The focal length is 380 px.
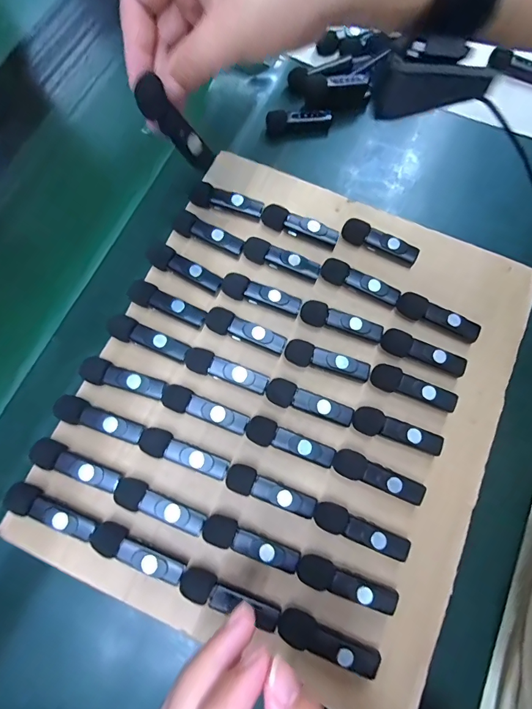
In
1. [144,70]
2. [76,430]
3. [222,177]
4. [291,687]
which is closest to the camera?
[291,687]

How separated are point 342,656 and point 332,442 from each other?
0.424ft

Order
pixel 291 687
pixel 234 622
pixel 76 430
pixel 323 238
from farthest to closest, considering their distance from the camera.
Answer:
pixel 323 238
pixel 76 430
pixel 234 622
pixel 291 687

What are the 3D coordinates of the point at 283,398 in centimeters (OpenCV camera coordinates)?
(1.3, 3.2, 27.9)

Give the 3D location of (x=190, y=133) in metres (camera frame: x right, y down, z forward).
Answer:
(-0.048, -0.140, 0.245)

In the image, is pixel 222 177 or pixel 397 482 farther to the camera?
pixel 222 177

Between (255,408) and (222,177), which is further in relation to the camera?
(222,177)

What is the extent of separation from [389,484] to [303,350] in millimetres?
112

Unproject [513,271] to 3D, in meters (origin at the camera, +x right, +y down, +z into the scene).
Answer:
(0.206, -0.069, 0.317)

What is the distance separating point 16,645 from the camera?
27.7 cm

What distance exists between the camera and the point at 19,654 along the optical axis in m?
0.28

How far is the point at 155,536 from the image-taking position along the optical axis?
0.26m

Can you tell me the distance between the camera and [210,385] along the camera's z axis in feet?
0.96

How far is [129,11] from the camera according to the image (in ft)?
0.66

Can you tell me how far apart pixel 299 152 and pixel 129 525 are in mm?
370

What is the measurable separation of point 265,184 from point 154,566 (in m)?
0.32

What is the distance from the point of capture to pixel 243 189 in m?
0.36

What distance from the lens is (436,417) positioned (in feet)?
0.93

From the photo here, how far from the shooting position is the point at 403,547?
0.834ft

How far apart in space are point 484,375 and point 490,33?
216 millimetres

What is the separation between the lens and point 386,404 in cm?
28.8

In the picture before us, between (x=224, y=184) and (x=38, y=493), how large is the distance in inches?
11.64

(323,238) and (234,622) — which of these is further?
(323,238)
